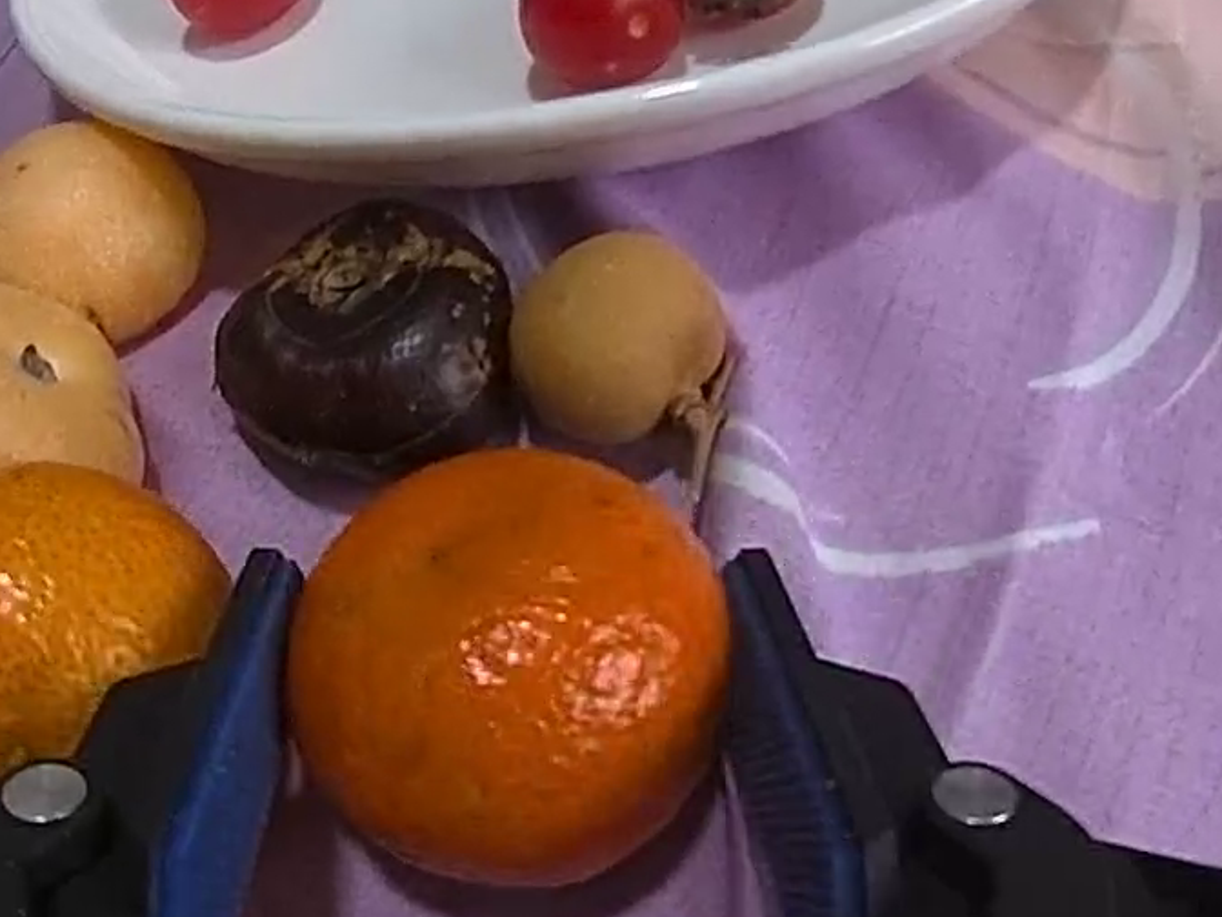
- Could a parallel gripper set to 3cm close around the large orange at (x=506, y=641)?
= no
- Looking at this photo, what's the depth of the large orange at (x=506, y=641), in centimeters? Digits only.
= 10
